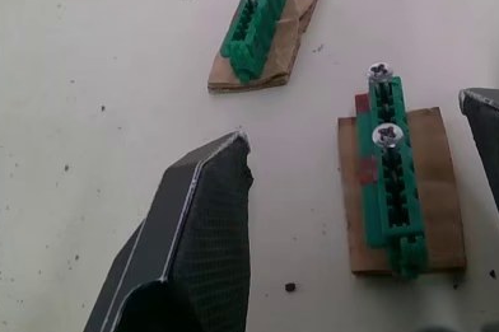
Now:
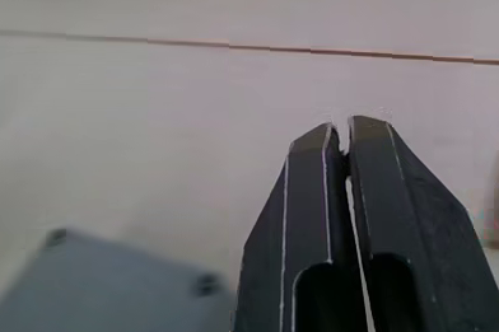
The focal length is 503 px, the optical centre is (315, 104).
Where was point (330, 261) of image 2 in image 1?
on the gripper
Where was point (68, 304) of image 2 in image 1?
out of view
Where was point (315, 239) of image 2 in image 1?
on the gripper
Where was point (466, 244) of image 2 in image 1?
on the gripper
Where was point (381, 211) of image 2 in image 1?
on the gripper
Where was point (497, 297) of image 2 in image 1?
on the gripper
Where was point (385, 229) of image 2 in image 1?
on the gripper
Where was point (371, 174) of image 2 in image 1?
on the gripper
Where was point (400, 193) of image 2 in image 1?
on the gripper
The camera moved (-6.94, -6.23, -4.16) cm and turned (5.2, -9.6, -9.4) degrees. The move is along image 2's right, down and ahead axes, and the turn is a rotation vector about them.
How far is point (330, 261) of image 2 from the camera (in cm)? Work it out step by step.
Same point in image 1: it moves with the camera, so can't triangulate
Depth by eye ≈ 6.4 cm
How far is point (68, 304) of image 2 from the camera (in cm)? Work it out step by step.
Same point in image 1: out of view, so can't triangulate
Depth by eye ≈ 13.9 cm
